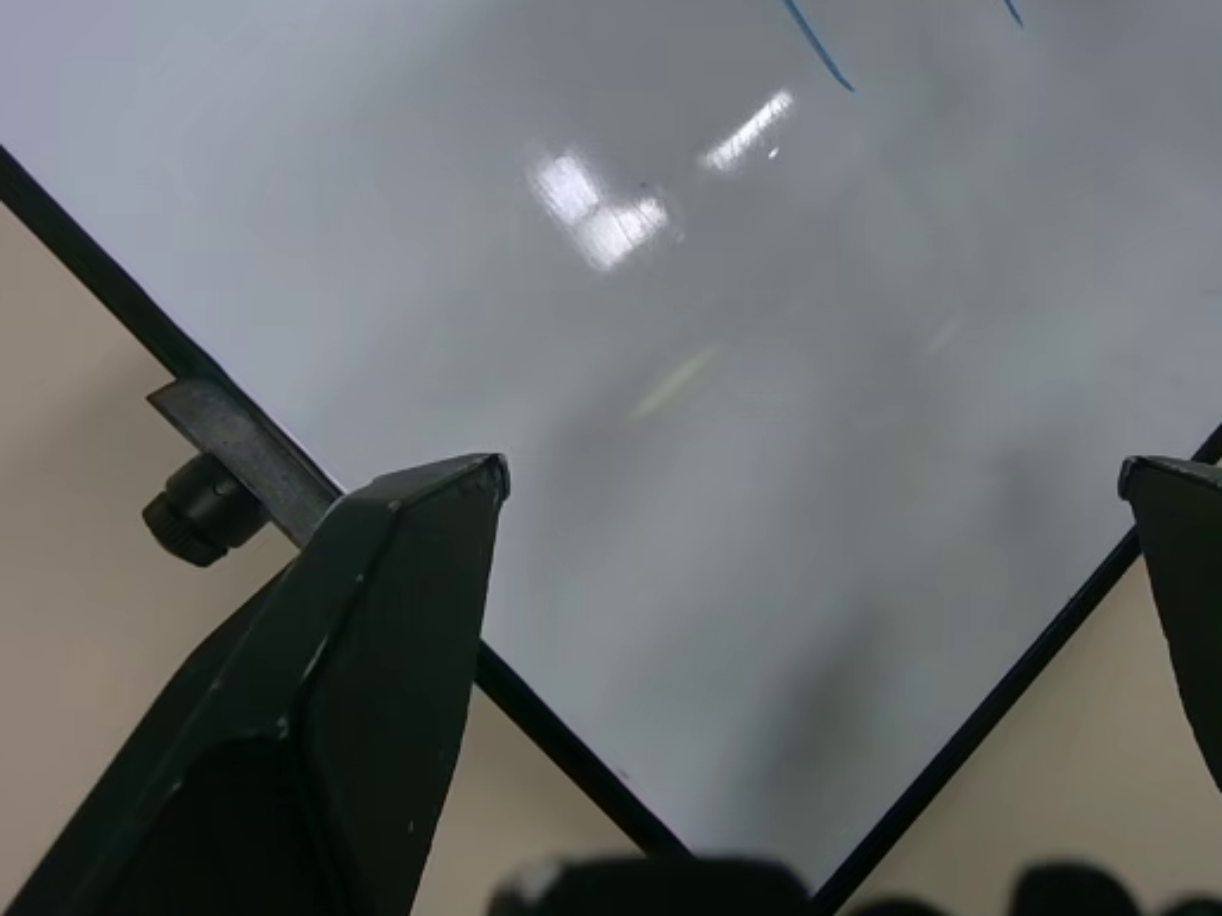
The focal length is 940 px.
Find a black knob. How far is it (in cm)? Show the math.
Position in the image: (193, 511)
Opposite edges: (168, 549), (237, 480)
Size in the image = sqrt((237 - 168)^2 + (549 - 480)^2) = 98 px
Physical size ≈ 1.4 cm
Distance = focal length * physical size / size in the image = 940 * 1.4 / 98 = 13.4 cm
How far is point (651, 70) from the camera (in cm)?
15.6
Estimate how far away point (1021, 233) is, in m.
0.17
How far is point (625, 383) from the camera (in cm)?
15.2
